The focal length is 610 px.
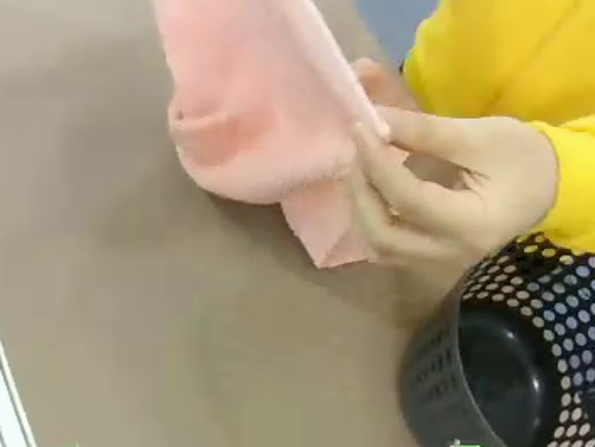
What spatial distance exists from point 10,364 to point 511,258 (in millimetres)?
530

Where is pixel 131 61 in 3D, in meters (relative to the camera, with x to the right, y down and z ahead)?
(-0.210, -0.213, 0.756)

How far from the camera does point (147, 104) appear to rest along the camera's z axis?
73.3 centimetres

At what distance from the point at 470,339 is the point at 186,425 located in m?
0.34

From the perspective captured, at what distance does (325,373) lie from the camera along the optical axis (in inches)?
25.11

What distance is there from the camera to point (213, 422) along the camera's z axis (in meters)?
0.59

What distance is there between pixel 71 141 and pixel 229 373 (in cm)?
33.0

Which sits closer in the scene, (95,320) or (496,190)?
(496,190)

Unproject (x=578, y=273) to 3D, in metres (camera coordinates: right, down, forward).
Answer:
(0.294, 0.045, 0.594)

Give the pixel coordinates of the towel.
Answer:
(249, 68)

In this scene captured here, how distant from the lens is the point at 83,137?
0.69 metres

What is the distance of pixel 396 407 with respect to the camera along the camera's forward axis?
63.6cm

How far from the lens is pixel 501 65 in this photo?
0.69 metres

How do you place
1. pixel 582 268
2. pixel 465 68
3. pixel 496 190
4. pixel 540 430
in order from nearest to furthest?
pixel 496 190
pixel 582 268
pixel 540 430
pixel 465 68

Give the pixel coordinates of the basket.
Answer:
[534, 376]

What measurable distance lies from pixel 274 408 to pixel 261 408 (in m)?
0.01

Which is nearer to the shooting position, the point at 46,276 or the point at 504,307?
the point at 46,276

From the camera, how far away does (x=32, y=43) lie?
29.22 inches

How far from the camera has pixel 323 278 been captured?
2.240 ft
